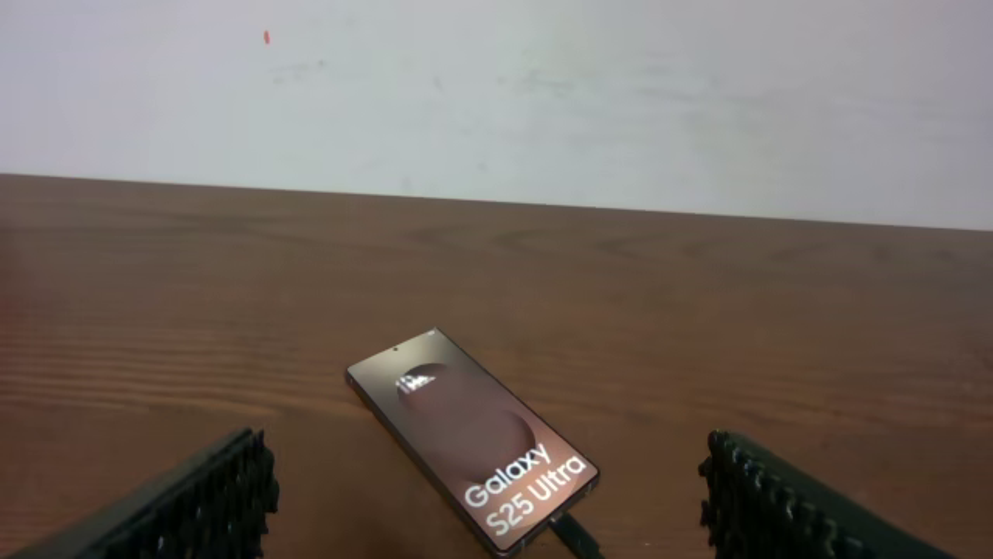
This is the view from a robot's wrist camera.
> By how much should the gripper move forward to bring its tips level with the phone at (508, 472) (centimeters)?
~13.3 cm
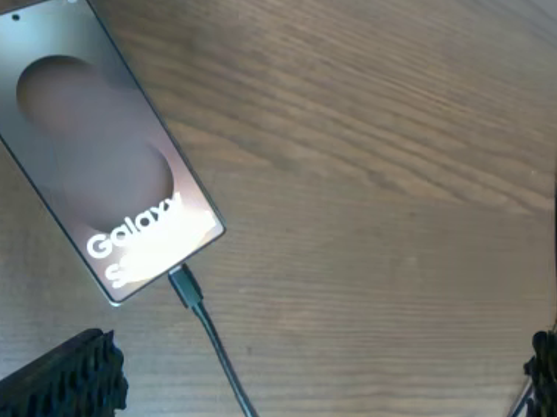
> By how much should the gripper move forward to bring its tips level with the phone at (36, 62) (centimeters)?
~18.4 cm
